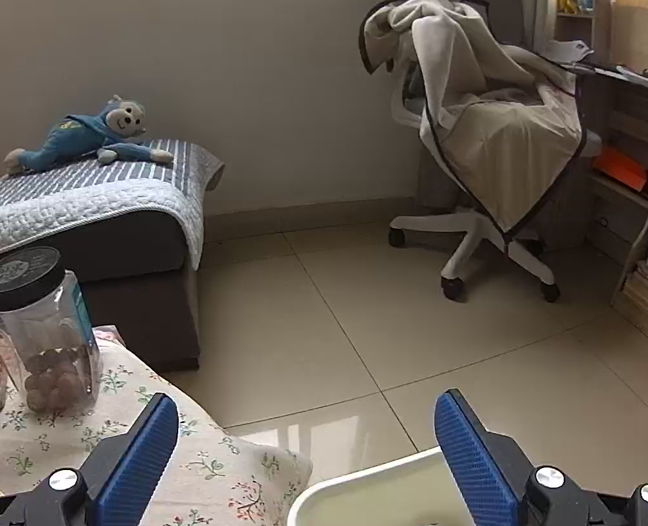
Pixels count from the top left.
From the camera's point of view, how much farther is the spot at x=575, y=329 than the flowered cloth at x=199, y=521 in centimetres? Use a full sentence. From the viewpoint, the spot at x=575, y=329 is farther than the flowered cloth at x=199, y=521 by approximately 66.0 centimeters.
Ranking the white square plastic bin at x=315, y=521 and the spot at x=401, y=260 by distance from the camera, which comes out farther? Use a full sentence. Of the two, the white square plastic bin at x=315, y=521 and the spot at x=401, y=260, the farther is the spot at x=401, y=260.
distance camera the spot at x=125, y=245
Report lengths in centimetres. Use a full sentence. The depth of the spot at x=125, y=245 is 57.2 centimeters.
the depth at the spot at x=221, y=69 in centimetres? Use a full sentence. Seen from the camera, the spot at x=221, y=69 lies at a depth of 104.7 centimeters.
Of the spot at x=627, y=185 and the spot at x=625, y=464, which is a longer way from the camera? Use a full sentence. In terms of distance to the camera, between the spot at x=627, y=185 and the spot at x=625, y=464 the larger belongs to the spot at x=627, y=185.
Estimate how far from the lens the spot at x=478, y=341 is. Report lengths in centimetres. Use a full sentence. The z-distance from the camera to the spot at x=478, y=341 is 87.3 centimeters.
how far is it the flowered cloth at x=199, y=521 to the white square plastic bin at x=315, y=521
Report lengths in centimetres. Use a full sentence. The vector from the flowered cloth at x=199, y=521 to the white square plastic bin at x=315, y=521 has a length of 10.1 centimeters.
